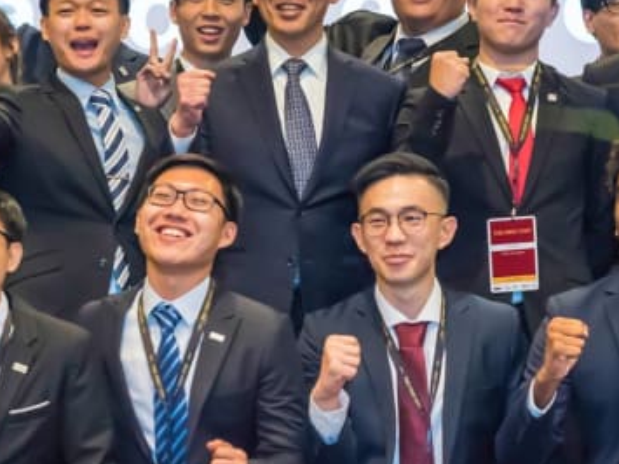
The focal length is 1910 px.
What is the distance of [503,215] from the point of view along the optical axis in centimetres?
465

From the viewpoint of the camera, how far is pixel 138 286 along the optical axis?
15.0 ft

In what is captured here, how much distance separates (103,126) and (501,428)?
1.32 metres

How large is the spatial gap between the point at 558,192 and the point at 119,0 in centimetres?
126

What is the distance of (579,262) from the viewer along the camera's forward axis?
4645 mm

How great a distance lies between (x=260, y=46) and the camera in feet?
16.0

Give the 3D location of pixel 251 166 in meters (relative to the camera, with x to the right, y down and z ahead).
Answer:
(-0.14, -0.16, 4.69)

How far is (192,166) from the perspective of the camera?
4.41 metres

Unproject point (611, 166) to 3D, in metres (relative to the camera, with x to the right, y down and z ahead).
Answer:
(0.71, -0.15, 4.47)

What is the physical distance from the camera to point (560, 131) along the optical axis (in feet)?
15.3

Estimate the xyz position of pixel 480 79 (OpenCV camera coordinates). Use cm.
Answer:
(43, -38, 479)

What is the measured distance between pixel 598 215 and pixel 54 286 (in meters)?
1.36

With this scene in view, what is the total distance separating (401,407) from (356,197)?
1.94 feet

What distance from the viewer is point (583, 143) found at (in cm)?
469

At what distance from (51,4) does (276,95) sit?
0.65 metres

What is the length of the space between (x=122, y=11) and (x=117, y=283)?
2.45 feet

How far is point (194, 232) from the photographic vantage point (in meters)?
4.33

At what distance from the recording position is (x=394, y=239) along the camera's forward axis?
4.32 m
